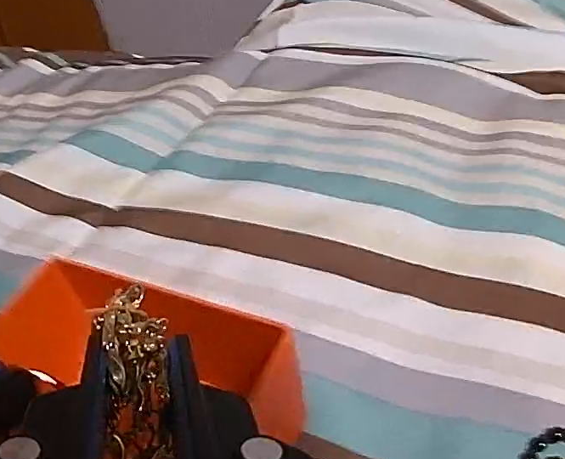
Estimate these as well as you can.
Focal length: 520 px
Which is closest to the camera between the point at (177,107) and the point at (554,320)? point at (554,320)
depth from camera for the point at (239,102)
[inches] 14.0
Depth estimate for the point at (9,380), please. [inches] 4.9
